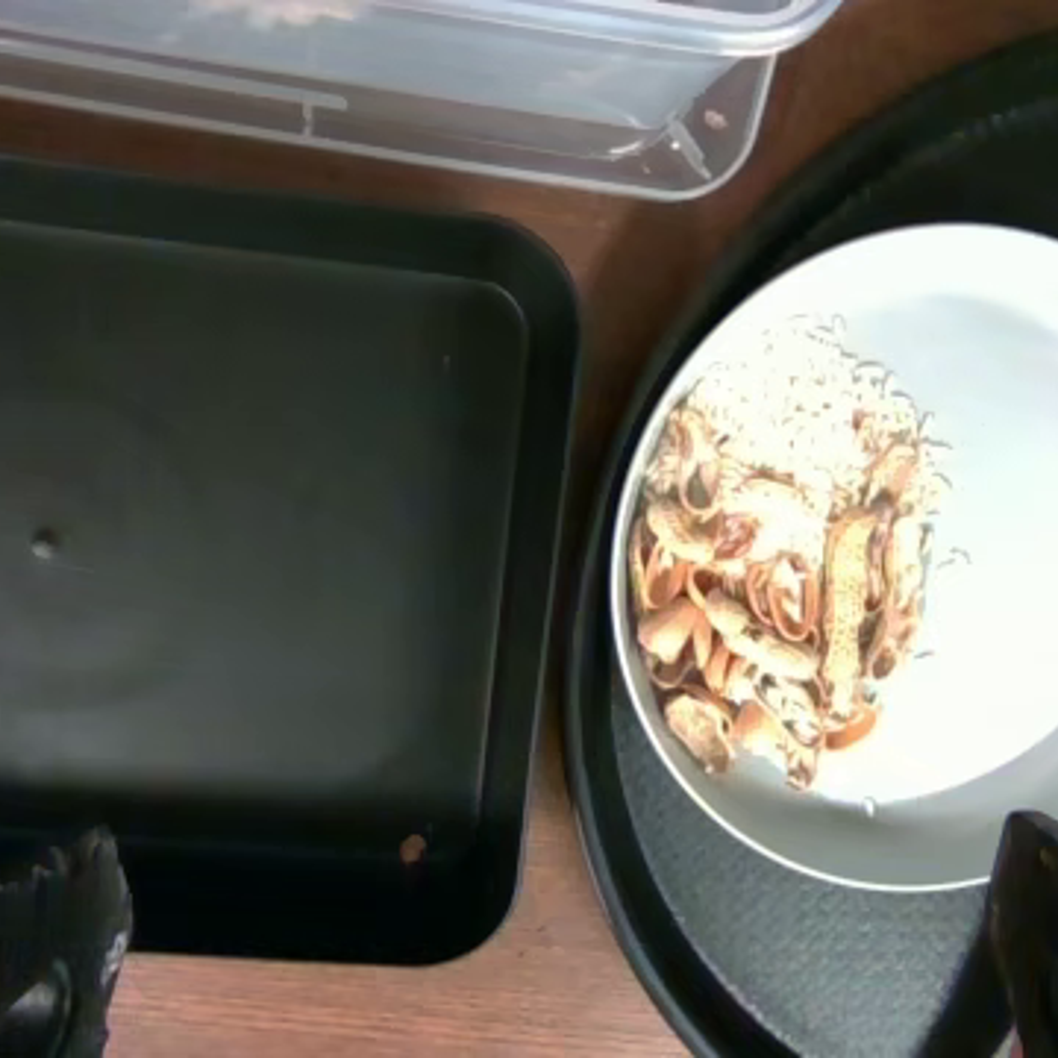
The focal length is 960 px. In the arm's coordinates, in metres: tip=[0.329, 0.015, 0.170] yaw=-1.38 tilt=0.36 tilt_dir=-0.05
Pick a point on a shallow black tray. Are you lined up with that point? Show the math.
Shallow black tray: pixel (66, 530)
Going straight down, the gripper lands at: (507, 586)
Gap right in the image ≈ -0.119 m
Gap up in the image ≈ 0.016 m
Image right, in the arm's axes = (cos(yaw), sin(yaw)) = (cos(-1.38), sin(-1.38)) = (0.190, -0.982)
Image up, in the arm's axes = (-sin(yaw), cos(yaw)) = (0.982, 0.190)
Move = gap right × image right + gap up × image up = -0.119 × (0.190, -0.982) + 0.016 × (0.982, 0.190) = (-0.007, 0.120) m
Target = tip + move = (0.329, 0.015) + (-0.007, 0.120) = (0.322, 0.135) m
Length of the move = √((-0.007)² + 0.120²) = 0.120 m
Lined up (within 0.02 m)? 0.120 ≥ 0.02, so no
